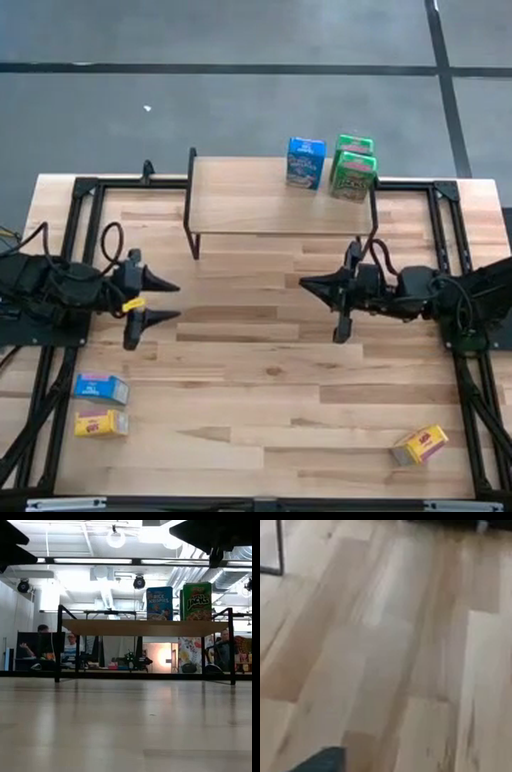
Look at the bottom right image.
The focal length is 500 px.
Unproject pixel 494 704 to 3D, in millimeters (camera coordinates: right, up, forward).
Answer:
(94, -51, 425)

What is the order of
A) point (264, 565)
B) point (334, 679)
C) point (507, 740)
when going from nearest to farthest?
point (507, 740) → point (334, 679) → point (264, 565)

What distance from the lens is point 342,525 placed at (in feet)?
2.17

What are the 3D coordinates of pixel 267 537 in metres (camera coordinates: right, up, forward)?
(-0.141, 0.129, 0.621)

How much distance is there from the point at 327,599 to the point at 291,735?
187mm

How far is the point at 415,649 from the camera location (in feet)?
1.57

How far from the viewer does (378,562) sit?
23.49 inches

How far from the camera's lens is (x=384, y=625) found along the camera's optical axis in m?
0.50

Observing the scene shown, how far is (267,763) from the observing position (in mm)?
363

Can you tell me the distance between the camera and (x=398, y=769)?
36.6 centimetres

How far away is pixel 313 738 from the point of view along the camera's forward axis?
1.260ft

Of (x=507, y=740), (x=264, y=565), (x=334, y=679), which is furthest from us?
(x=264, y=565)

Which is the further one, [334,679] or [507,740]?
[334,679]

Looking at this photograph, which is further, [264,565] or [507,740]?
[264,565]

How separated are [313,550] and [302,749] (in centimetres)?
30.1

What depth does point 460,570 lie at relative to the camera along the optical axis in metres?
0.59

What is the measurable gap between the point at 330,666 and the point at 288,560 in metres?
0.19

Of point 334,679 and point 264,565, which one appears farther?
point 264,565

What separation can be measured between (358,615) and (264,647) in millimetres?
101

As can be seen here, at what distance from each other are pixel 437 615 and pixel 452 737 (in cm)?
16.5

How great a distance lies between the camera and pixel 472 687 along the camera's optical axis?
1.442 ft

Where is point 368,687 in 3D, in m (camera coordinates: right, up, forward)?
(-0.014, -0.036, 0.431)

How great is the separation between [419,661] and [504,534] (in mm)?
297
